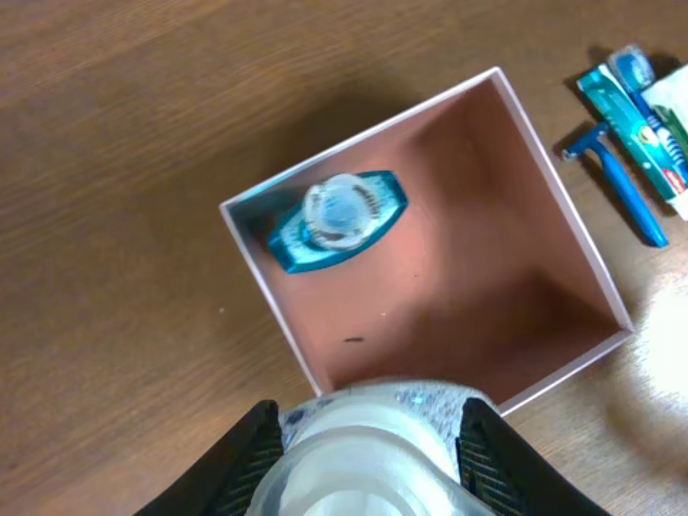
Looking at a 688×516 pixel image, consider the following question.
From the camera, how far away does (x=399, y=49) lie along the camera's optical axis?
0.38 metres

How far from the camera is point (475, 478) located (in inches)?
3.19

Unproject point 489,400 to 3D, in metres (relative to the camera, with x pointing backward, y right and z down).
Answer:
(-0.300, 0.096, 0.094)

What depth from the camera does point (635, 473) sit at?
0.37m

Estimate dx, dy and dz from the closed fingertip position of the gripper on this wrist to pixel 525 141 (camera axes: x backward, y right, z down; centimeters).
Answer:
(-19.4, 11.0, -10.8)

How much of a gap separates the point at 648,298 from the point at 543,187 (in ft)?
0.56

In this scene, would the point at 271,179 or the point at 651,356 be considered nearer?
the point at 271,179

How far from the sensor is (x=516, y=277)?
1.218 ft

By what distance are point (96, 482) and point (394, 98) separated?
377mm

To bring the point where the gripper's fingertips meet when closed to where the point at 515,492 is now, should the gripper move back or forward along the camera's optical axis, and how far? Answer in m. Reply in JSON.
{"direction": "back", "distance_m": 0.034}

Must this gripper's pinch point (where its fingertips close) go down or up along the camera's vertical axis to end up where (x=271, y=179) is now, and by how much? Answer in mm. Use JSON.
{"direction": "up", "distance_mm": 80}

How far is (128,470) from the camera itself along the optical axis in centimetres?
36.1

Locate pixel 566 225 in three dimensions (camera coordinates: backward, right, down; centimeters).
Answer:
(-29.0, 14.4, -2.1)

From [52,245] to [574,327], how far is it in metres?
0.40

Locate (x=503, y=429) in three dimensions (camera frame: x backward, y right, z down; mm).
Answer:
(-77, 27, 29)

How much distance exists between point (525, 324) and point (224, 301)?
0.24m

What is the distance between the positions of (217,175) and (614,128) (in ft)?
1.07

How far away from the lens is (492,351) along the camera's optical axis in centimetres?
36.8

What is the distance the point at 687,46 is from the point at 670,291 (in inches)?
8.45

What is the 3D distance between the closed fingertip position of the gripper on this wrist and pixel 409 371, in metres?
0.28

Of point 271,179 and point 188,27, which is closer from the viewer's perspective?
point 271,179

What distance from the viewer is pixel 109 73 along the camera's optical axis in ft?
1.23

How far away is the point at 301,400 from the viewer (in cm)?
36.6

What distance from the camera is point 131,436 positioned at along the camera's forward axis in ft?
1.19
